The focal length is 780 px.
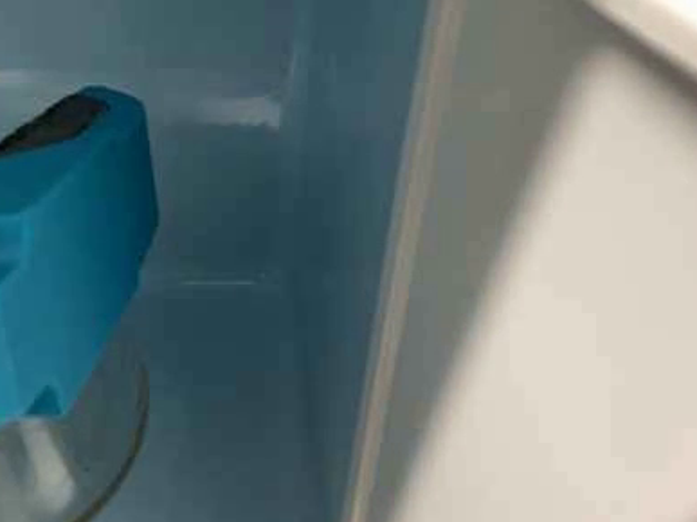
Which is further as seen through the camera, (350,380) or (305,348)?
(305,348)

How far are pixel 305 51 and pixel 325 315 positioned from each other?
0.081 meters

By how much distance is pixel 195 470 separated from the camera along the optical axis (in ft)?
0.703

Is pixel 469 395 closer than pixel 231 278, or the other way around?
pixel 469 395

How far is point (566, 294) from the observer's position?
0.077 meters

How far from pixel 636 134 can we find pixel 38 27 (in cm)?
20.5

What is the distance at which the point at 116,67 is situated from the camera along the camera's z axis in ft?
0.773

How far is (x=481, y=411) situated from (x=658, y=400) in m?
0.039

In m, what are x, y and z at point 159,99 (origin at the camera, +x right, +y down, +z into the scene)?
(-0.059, -0.051, 0.243)

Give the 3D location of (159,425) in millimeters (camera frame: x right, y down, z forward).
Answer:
(-55, 48, 226)

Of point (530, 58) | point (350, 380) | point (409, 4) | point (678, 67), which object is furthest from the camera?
point (350, 380)

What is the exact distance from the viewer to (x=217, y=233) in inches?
10.69

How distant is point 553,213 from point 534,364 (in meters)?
0.017

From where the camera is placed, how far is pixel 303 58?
23.5 cm

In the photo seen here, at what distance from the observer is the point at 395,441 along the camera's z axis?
14.2cm

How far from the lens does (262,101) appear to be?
0.247 meters

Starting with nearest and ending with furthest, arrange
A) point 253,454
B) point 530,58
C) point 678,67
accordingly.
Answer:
point 678,67
point 530,58
point 253,454

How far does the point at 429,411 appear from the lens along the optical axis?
0.399ft

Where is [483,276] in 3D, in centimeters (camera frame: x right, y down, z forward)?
(1.7, 0.2, 9.9)

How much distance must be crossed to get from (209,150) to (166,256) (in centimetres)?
4.3

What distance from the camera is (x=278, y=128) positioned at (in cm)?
25.2

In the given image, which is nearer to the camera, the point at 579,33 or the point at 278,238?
the point at 579,33
